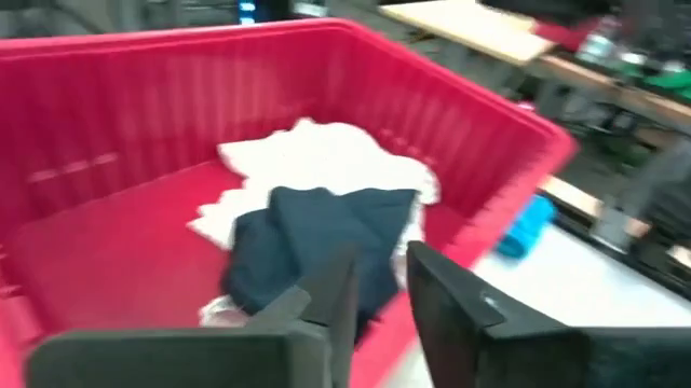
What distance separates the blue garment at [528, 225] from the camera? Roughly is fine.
0.59 meters
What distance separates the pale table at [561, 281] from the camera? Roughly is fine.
0.57 meters
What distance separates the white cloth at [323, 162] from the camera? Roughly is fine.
0.57 meters
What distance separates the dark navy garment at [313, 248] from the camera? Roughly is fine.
0.38 meters
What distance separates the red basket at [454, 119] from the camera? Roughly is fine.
0.54 meters
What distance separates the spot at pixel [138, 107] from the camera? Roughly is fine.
0.42 meters
